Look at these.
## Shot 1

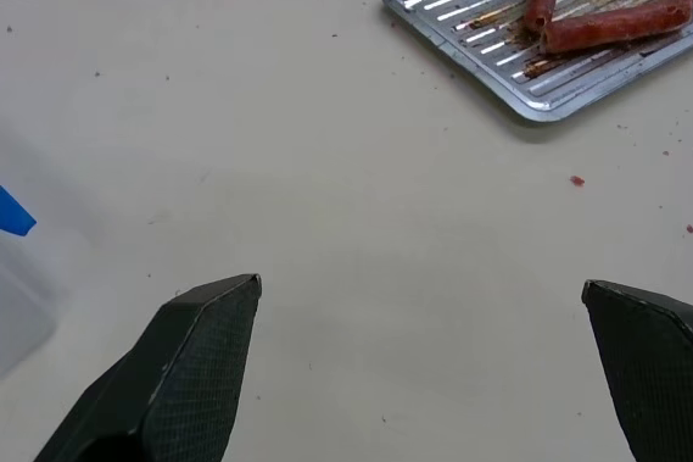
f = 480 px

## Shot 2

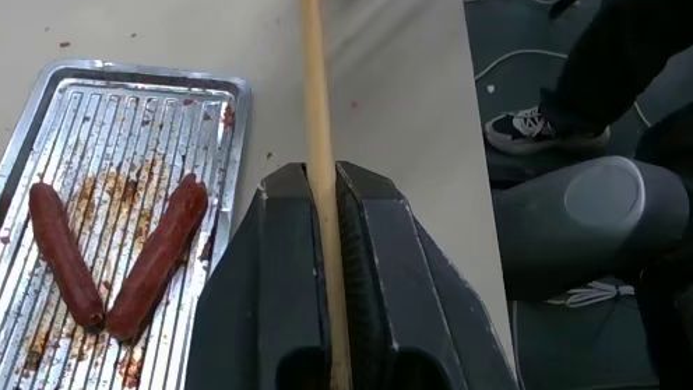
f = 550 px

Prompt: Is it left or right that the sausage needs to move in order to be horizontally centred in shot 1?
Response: Left.

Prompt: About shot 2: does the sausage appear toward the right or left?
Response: Left.

